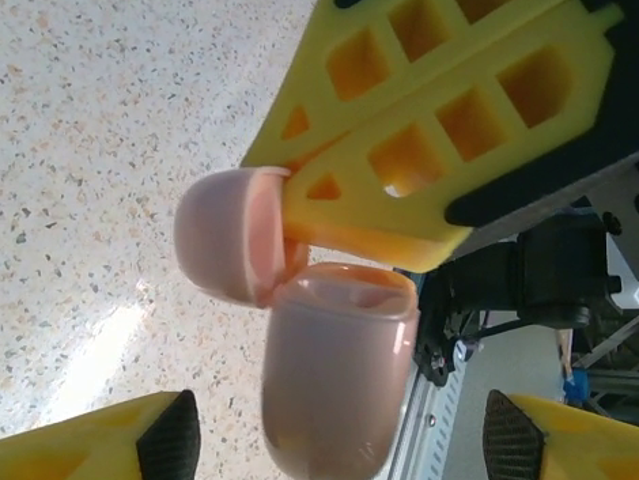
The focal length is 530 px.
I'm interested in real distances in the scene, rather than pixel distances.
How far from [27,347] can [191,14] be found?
0.567 ft

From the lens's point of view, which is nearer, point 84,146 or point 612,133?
point 612,133

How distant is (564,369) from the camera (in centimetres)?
89.6

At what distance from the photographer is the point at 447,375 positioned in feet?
1.582

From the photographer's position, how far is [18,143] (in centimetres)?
19.3

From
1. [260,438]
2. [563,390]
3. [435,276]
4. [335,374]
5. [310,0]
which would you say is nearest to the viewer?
[335,374]

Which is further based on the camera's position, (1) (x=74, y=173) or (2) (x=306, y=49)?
(1) (x=74, y=173)

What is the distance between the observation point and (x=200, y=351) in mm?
257

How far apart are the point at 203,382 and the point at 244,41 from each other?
0.604ft

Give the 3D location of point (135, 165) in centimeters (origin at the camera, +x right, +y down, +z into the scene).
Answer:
(-8.1, -3.3, 23.3)

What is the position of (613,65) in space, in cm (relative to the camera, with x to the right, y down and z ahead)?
(4.3, -2.5, 7.5)

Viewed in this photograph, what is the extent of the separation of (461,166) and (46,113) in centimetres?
17.9

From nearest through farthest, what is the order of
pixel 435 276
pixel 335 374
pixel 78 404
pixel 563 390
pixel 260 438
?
pixel 335 374, pixel 78 404, pixel 260 438, pixel 435 276, pixel 563 390

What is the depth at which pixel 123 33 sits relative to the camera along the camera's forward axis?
0.231 meters

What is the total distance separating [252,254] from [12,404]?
0.155 m

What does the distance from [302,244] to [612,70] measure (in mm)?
56

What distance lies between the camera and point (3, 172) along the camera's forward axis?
7.44 inches

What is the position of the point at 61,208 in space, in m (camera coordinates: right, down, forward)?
(-0.099, -0.012, 0.206)

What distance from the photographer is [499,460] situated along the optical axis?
0.284 feet

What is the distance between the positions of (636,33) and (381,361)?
6.0cm

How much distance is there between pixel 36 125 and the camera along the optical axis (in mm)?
199

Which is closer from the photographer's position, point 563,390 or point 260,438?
point 260,438

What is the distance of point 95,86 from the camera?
0.220 m
